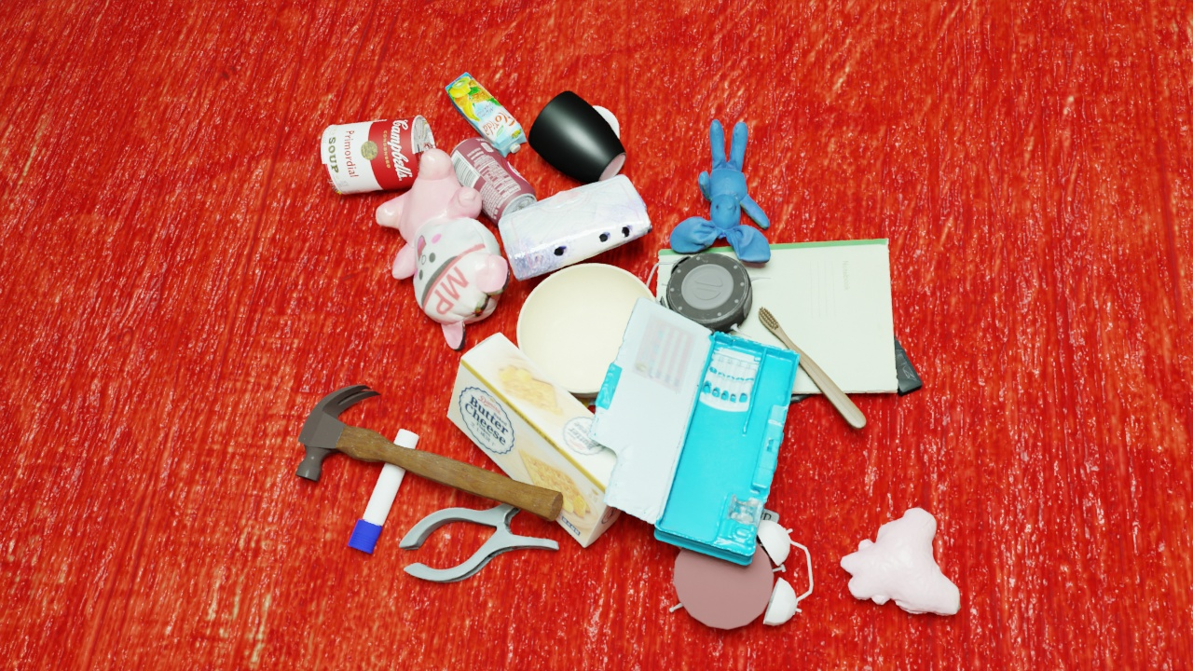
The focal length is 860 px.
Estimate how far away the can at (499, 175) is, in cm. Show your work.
Edge pixels: (460, 142), (516, 210)
Physical span ≈ 10.7 cm
Span in pixels = √((516 − 460)² + (210 − 142)²) = 88 px
Depth = focal length × physical span ÷ span in pixels = 860 × 10.7 ÷ 88 = 104.6 cm
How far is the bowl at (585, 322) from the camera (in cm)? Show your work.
Edge pixels: (620, 267), (551, 380)
Physical span ≈ 14.2 cm
Span in pixels = √((620 − 551)² + (380 − 267)²) = 132 px
Depth = focal length × physical span ÷ span in pixels = 860 × 14.2 ÷ 132 = 92.5 cm
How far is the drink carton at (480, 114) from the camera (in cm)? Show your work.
Edge pixels: (453, 80), (519, 149)
Physical span ≈ 12.1 cm
Span in pixels = √((519 − 453)² + (149 − 80)²) = 95 px
Depth = focal length × physical span ÷ span in pixels = 860 × 12.1 ÷ 95 = 109.5 cm
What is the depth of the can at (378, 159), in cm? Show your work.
Edge pixels: (321, 159), (435, 146)
Physical span ≈ 14.2 cm
Span in pixels = √((435 − 321)² + (159 − 146)²) = 115 px
Depth = focal length × physical span ÷ span in pixels = 860 × 14.2 ÷ 115 = 106.2 cm
